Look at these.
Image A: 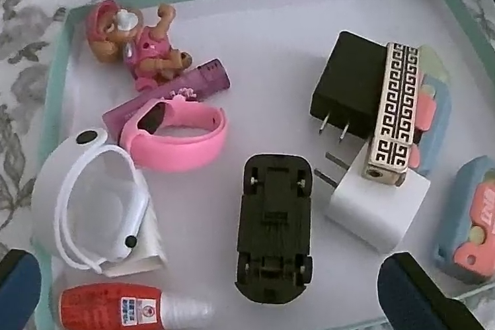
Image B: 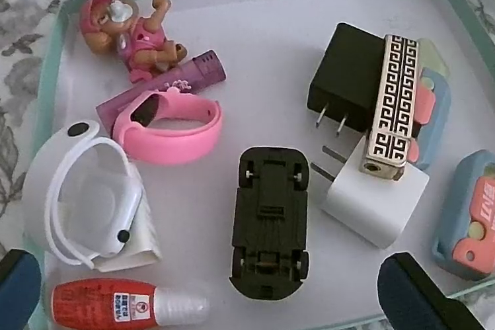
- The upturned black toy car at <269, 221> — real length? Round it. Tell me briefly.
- Somewhere around 7 cm.
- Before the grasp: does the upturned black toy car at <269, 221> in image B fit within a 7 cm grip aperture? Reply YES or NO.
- YES
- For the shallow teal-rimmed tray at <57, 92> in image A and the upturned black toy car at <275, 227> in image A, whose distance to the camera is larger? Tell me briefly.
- The shallow teal-rimmed tray, I'd say.
